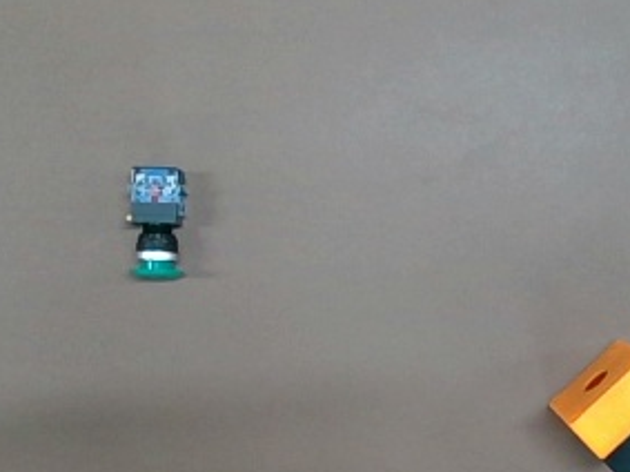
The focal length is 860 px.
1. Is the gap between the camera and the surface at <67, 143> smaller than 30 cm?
No.
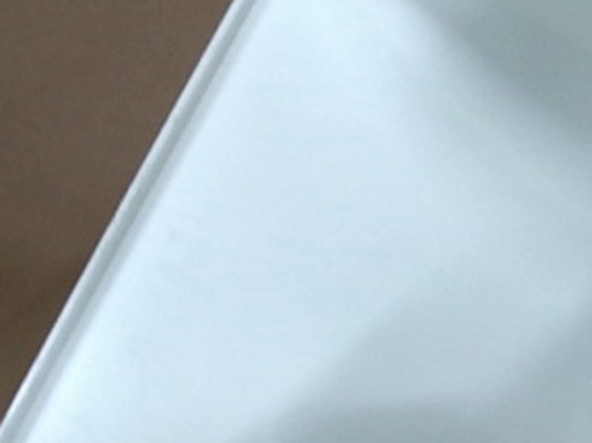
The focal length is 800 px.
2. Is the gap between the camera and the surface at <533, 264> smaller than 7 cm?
No.
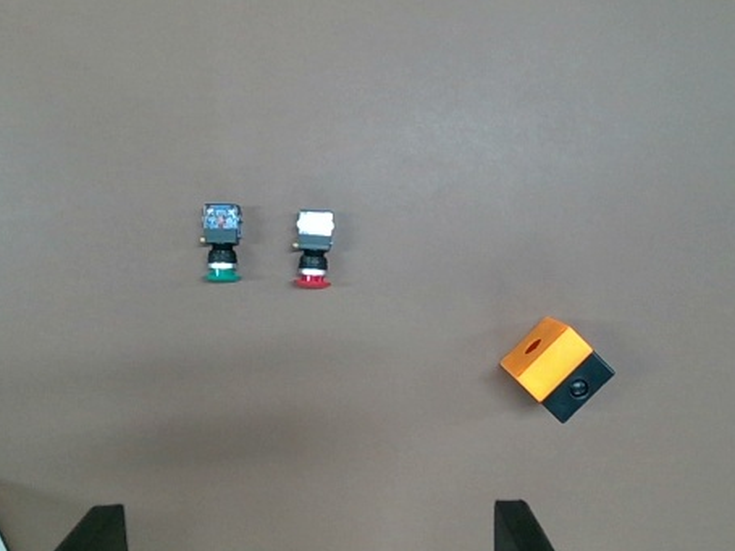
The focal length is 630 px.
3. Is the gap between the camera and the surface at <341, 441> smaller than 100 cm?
Yes.
